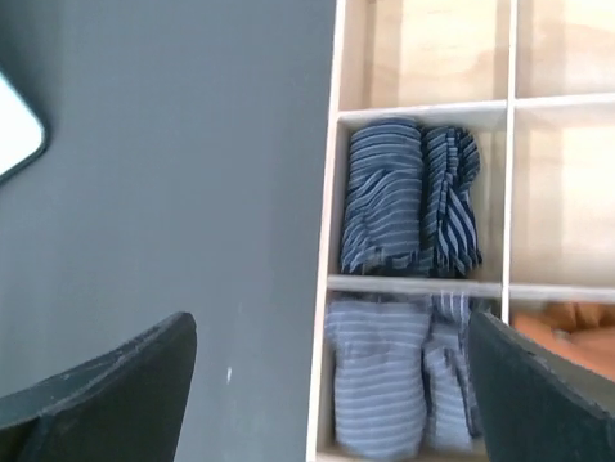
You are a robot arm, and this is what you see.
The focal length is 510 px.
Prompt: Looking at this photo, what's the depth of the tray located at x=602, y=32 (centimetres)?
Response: It's 31.9 cm away.

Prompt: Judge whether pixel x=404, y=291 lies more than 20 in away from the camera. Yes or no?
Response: No.

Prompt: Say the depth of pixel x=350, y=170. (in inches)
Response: The depth is 13.1 in.

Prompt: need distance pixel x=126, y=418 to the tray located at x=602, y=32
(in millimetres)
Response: About 358 mm apart.

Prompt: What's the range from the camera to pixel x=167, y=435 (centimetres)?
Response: 12.4 cm from the camera.

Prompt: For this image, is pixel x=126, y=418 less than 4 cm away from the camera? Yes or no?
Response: No.

